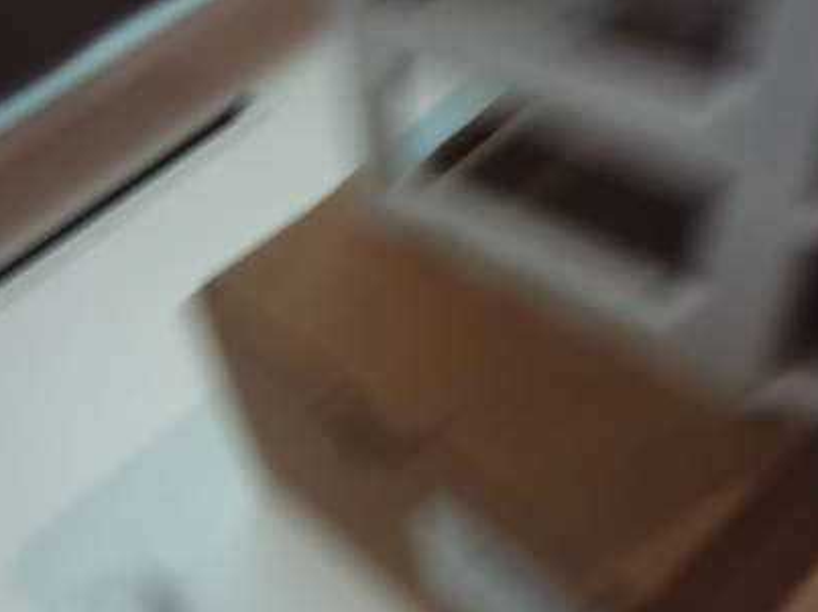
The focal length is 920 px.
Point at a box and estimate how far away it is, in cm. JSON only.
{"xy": [603, 527], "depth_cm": 19.9}
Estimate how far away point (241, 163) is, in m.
0.488
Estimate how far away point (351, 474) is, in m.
0.271
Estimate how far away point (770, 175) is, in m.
0.177
